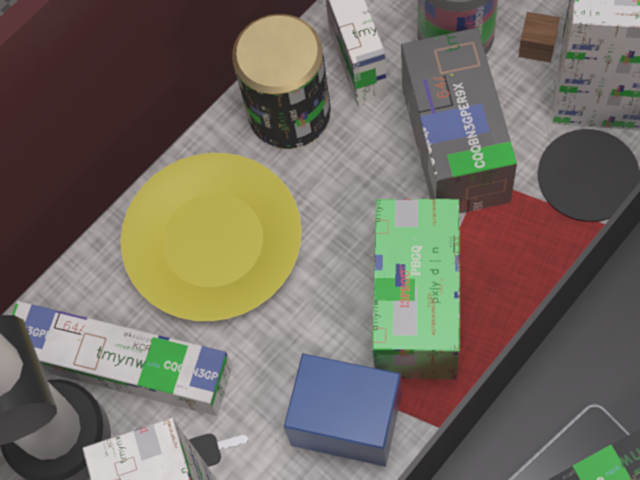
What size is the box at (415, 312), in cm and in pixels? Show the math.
Real size ≈ 14.4 cm
Edge pixels: (415, 199), (415, 378)
Size in pixels = 378 - 199 = 179 px
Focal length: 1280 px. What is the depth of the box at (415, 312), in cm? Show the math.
Distance = focal length * real size / size in pixels = 1280 * 14.4 / 179 = 103.0 cm
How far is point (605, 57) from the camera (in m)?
1.01
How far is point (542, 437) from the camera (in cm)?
101.4
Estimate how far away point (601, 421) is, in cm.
100.7
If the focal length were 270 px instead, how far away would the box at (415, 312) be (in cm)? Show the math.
Distance = focal length * real size / size in pixels = 270 * 14.4 / 179 = 21.7 cm
